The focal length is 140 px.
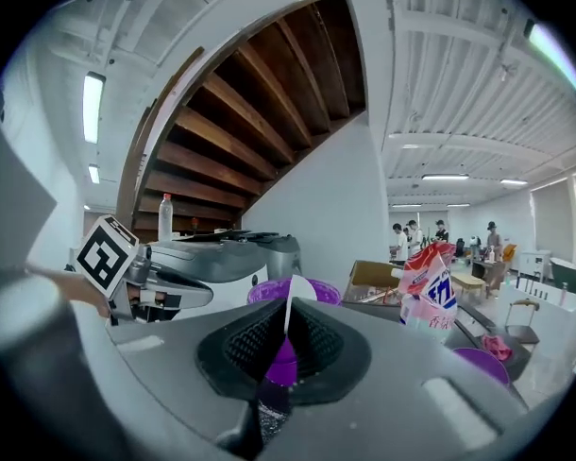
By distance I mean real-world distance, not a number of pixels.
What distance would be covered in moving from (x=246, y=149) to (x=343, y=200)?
1.036 metres

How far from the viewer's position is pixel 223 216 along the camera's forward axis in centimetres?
177.7

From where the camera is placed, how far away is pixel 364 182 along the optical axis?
4.179 ft

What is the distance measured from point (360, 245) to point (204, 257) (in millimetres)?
1314

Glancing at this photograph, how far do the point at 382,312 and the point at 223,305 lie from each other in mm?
528

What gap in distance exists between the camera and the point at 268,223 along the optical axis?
5.509 ft

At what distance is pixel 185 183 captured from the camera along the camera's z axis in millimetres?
1088

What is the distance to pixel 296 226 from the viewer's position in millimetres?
1547

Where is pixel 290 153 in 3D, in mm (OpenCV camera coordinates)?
(23, -828, 1419)

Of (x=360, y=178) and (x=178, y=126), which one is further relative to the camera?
(x=360, y=178)

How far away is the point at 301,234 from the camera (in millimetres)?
1523

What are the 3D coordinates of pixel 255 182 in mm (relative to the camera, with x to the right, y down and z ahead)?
(-385, -561, 1609)

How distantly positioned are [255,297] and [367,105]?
1.789 m

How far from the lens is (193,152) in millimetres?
916

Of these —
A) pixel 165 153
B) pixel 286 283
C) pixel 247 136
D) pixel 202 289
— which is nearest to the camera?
pixel 202 289

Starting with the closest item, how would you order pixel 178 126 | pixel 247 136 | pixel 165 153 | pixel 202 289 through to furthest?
pixel 202 289 < pixel 178 126 < pixel 165 153 < pixel 247 136

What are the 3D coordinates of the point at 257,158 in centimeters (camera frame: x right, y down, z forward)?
(-30.2, -70.5, 128.8)

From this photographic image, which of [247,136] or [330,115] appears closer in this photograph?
[247,136]

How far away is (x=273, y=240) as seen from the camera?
1091mm

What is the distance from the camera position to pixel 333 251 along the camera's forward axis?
4.586 feet

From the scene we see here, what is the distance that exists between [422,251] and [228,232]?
2.128ft

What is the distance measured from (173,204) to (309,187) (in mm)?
1405

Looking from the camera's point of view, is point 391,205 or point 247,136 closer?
point 247,136
